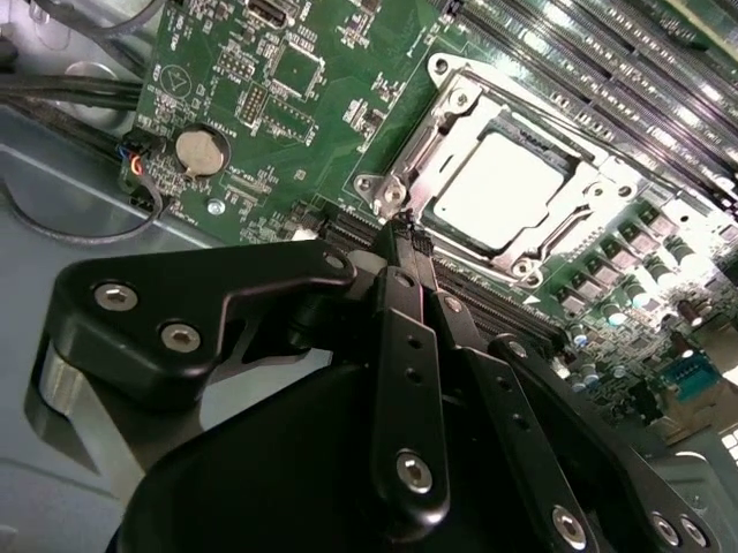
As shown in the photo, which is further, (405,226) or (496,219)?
(496,219)

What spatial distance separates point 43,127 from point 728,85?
28.3cm

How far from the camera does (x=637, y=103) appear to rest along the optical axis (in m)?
0.168

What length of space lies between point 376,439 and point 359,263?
0.069 meters

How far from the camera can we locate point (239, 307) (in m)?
0.088

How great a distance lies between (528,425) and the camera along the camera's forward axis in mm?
83

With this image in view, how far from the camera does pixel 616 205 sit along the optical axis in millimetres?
194

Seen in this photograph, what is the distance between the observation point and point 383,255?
149 mm

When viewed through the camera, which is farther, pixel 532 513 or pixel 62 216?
pixel 62 216

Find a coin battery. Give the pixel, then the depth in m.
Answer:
[198, 150], 0.188 m

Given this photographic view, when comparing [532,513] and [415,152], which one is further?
[415,152]

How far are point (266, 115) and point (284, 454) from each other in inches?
5.95

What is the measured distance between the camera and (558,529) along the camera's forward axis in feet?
0.206

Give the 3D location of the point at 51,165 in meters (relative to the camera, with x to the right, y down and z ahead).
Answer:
(-0.139, -0.048, 0.198)

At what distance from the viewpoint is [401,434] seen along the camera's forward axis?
2.68 inches

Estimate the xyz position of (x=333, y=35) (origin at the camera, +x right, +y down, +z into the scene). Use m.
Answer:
(-0.012, -0.087, 0.165)

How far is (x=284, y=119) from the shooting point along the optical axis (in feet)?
0.604

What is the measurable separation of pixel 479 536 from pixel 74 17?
22.6 centimetres

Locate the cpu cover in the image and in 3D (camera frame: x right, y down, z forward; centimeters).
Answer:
(461,101), at (3.5, -6.4, 16.9)
